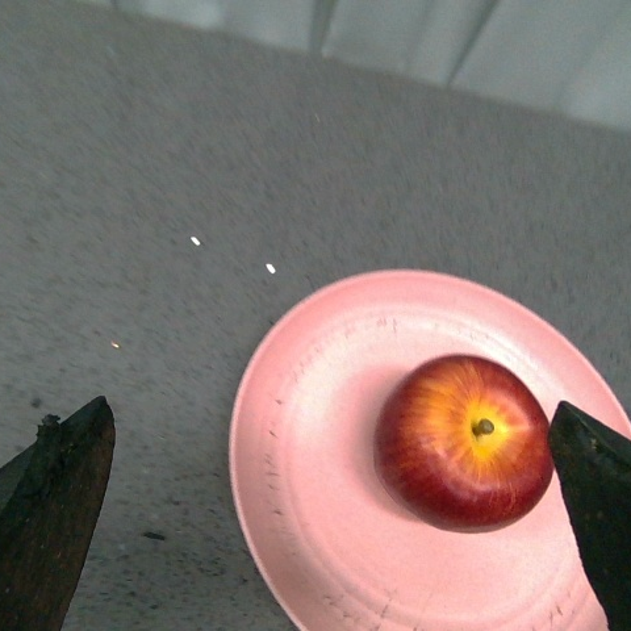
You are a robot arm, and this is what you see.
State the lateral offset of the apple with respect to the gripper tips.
Right: 3 inches

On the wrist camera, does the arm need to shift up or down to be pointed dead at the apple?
Down

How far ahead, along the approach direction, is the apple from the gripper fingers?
3 inches

